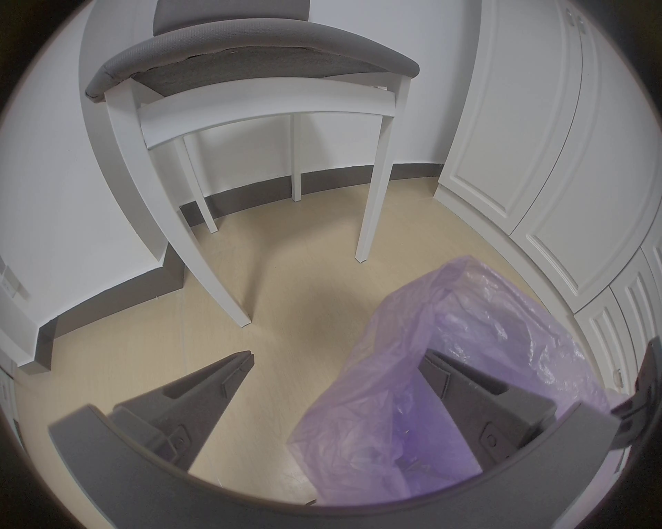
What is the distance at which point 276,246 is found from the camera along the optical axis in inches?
19.97

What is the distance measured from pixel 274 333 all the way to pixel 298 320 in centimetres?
5.7

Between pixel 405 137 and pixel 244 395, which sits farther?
pixel 405 137

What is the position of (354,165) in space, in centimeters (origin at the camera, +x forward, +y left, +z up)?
(71.6, -10.4, 44.2)

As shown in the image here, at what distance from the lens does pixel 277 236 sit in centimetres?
53.5

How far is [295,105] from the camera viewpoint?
0.14 metres

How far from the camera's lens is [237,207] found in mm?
602

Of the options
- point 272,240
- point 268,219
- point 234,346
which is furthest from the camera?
point 268,219

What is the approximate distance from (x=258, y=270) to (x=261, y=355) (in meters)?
0.22

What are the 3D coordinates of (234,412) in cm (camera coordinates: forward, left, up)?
(24.2, 17.3, -26.6)

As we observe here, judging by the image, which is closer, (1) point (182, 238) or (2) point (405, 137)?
(1) point (182, 238)

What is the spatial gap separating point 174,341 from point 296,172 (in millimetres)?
616

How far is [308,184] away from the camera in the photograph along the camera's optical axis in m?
0.68

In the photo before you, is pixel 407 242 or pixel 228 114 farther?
pixel 407 242

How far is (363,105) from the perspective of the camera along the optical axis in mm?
182

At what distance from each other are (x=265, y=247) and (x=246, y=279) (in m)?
0.12

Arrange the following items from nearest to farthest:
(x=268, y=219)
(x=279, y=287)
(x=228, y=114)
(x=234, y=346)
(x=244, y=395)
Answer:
(x=228, y=114), (x=244, y=395), (x=234, y=346), (x=279, y=287), (x=268, y=219)

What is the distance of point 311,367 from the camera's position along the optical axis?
0.31m

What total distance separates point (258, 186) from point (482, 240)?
0.91 m

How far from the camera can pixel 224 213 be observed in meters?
0.59

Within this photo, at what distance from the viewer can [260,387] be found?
0.914ft

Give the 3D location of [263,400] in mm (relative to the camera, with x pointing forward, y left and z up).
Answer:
(264, 121, -244)
